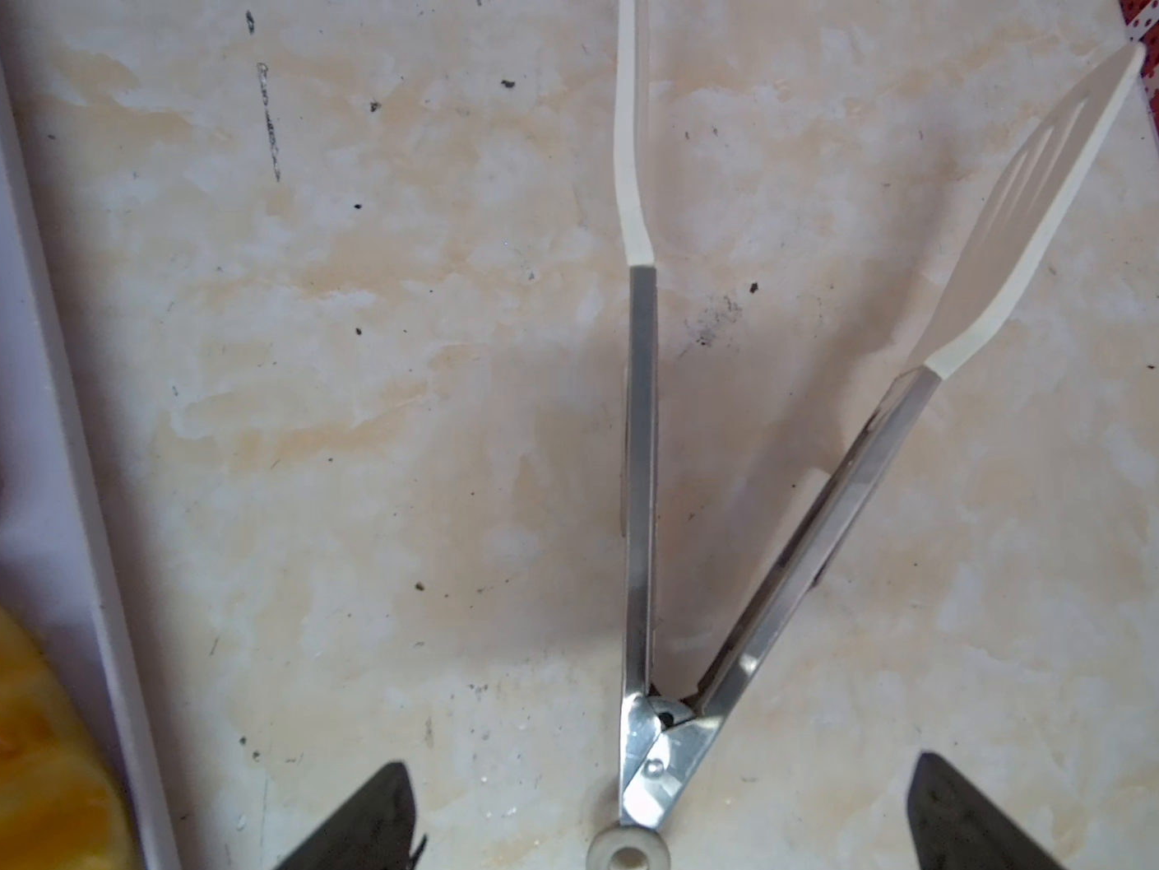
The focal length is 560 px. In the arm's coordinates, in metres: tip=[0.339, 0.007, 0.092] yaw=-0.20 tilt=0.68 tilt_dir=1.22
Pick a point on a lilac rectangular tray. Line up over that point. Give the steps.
Lilac rectangular tray: pixel (62, 574)
Where the gripper would land: (621, 715)
Offset right in the image ≈ -0.158 m
Offset up in the image ≈ 0.038 m
Image right, in the arm's axes = (cos(yaw), sin(yaw)) = (cos(-0.20), sin(-0.20)) = (0.980, -0.199)
Image up, in the arm's axes = (-sin(yaw), cos(yaw)) = (0.199, 0.980)
Move = offset right × image right + offset up × image up = -0.158 × (0.980, -0.199) + 0.038 × (0.199, 0.980) = (-0.147, 0.069) m
Goal = tip + move = (0.339, 0.007) + (-0.147, 0.069) = (0.192, 0.076) m
Distance to move = √((-0.147)² + 0.069²) = 0.162 m
Lined up before moving (within 0.02 m)? 0.162 ≥ 0.02, so no
